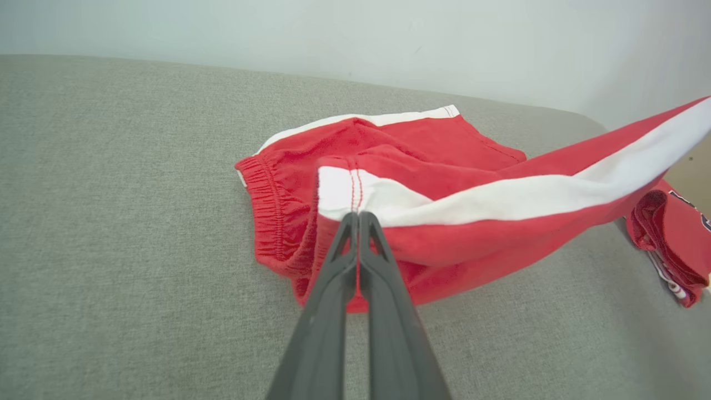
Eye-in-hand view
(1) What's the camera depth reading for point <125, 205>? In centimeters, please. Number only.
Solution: 18.0
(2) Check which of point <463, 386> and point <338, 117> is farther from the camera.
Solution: point <338, 117>
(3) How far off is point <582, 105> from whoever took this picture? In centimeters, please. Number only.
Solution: 70.5
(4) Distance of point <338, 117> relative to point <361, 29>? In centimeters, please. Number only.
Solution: 26.4
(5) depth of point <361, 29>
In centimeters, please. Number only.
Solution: 45.2
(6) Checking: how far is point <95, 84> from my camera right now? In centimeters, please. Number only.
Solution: 24.7
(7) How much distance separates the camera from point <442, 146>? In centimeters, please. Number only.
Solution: 29.7
